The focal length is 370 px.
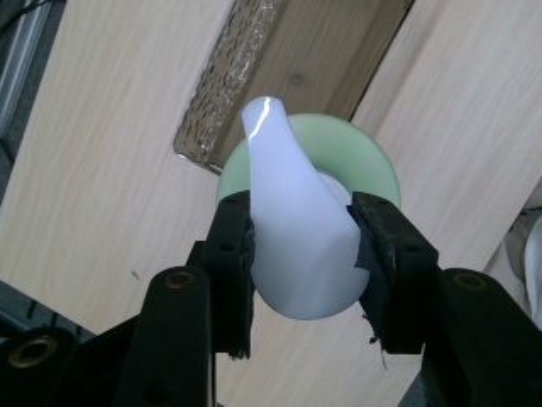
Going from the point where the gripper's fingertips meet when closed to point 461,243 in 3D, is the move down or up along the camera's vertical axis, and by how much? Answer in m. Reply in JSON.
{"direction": "down", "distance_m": 0.039}

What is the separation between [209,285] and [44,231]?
0.53 metres

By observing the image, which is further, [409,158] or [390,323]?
[409,158]

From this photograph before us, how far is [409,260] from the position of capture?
3.00 inches

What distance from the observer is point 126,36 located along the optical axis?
450mm

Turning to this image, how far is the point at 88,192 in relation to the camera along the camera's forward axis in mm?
490

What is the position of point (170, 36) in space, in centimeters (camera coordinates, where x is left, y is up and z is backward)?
(12.2, 20.1, -44.2)

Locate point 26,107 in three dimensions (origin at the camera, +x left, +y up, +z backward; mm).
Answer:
(802, 314, -1196)

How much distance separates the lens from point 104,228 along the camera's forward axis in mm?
494

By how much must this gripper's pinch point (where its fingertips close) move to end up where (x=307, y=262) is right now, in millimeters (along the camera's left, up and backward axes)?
(0, -7, 21)

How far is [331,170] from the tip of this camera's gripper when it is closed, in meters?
0.05

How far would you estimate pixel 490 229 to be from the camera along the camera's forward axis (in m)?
0.42

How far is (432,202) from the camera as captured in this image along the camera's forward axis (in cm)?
42.3

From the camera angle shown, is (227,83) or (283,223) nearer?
(283,223)

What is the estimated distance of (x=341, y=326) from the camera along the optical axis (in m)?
0.46

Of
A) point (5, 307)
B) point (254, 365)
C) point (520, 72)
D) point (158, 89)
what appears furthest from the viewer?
point (5, 307)

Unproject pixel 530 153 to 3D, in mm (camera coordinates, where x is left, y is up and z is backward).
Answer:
(-284, 55, -399)

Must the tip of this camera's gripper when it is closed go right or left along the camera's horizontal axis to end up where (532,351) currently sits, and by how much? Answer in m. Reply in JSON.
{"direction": "right", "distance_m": 0.029}

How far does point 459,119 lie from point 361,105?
10.8cm

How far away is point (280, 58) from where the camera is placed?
0.42 meters

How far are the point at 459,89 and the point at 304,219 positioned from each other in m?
0.39

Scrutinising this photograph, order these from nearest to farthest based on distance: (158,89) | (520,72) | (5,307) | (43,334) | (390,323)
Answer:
(43,334), (390,323), (520,72), (158,89), (5,307)

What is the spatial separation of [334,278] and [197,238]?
39.9 centimetres

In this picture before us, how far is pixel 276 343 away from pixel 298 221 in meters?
0.43

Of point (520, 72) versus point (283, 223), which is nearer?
point (283, 223)

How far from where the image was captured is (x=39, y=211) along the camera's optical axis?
505 millimetres

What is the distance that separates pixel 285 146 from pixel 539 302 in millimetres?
469
